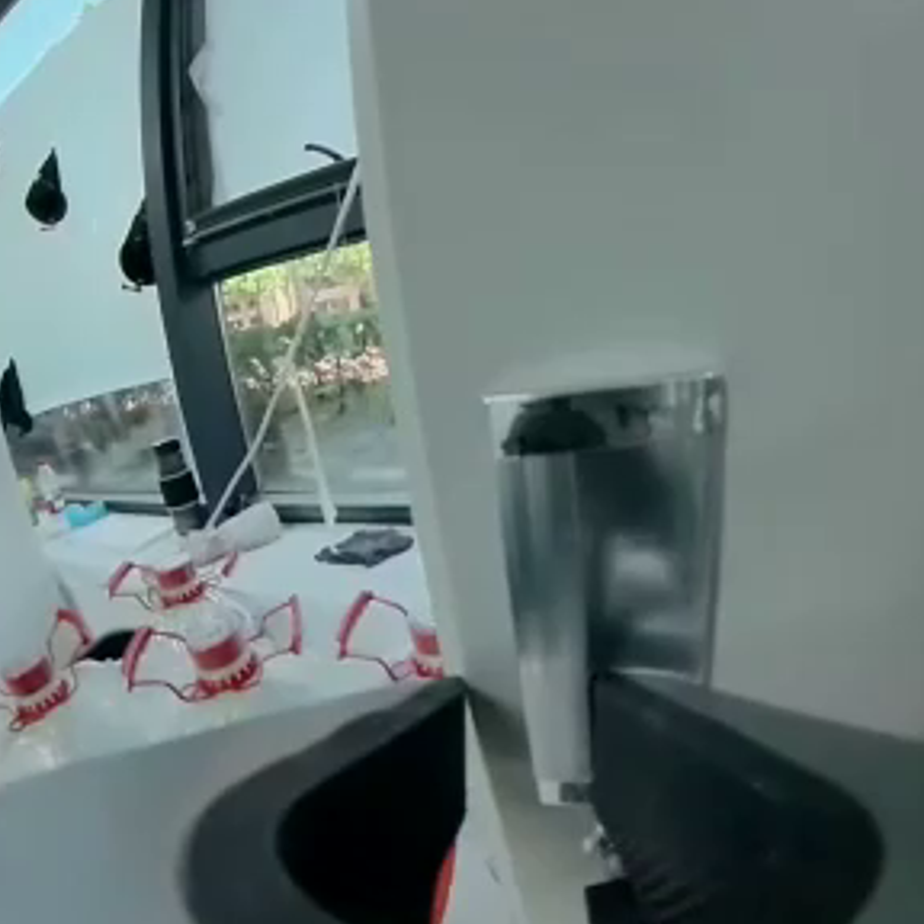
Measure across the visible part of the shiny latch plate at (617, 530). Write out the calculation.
Real size ≈ 4.4 cm
Edges: (509, 596), (717, 583)
Size in pixels = √((717 - 509)² + (596 - 583)²) = 208 px
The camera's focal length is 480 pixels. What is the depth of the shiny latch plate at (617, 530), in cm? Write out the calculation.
Depth = focal length · real size / size in pixels = 480 · 4.4 / 208 = 10.2 cm
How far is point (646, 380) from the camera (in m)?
0.089
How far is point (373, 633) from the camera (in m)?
0.508
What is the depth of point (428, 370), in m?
0.092
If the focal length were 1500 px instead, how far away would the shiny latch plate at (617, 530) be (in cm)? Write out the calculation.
Depth = focal length · real size / size in pixels = 1500 · 4.4 / 208 = 31.7 cm
